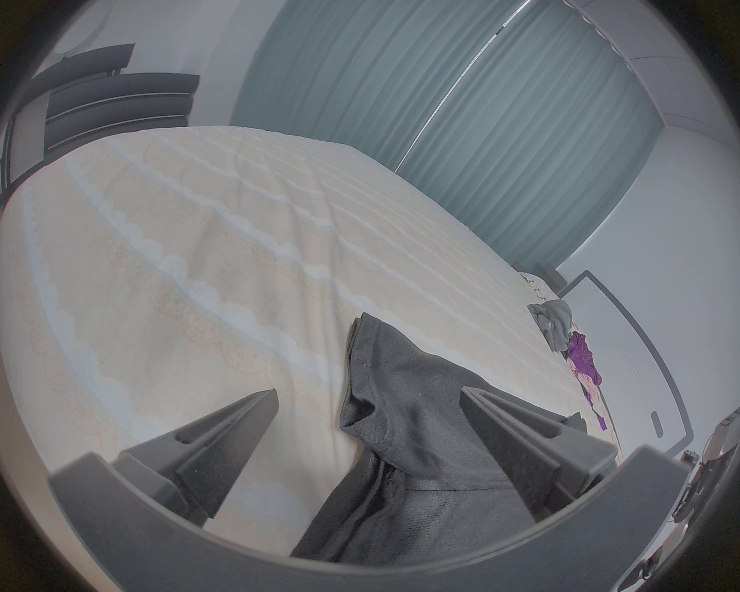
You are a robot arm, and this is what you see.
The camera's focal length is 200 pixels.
[request] Tell me the distance from the viewpoint to the point at x=414, y=458.
[reply] around 9.3 cm
[request] What distance separates the point at x=446, y=243 from the camera?
[reply] around 49.8 cm
[request] How far is the point at x=208, y=187 from where the picture was taken?
[reply] around 16.7 cm
